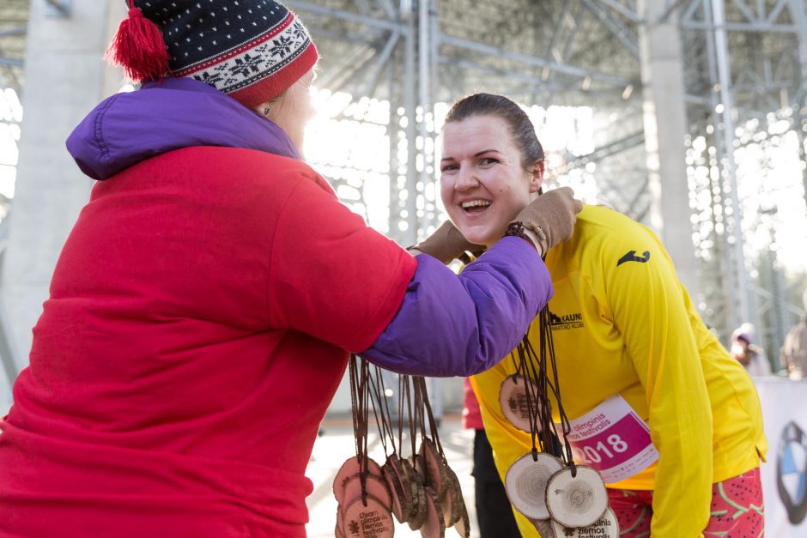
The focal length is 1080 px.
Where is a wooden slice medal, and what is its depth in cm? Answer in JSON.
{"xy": [416, 497], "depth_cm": 177.6}
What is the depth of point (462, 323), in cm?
131.1
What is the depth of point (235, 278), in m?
1.274
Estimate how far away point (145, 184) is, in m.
1.314
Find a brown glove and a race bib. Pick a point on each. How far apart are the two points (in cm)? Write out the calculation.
Brown glove: at (446, 244), depth ≈ 198.0 cm
Race bib: at (612, 440), depth ≈ 189.3 cm
Difference in the image plane ≈ 45.0 cm
Depth difference = 198.0 - 189.3 = 8.7 cm
Straight-line distance = √(difference in the image plane² + depth difference²) = √(45.0² + 8.7²) = 45.8 cm
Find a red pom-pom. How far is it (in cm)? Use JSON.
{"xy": [139, 48], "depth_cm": 137.0}
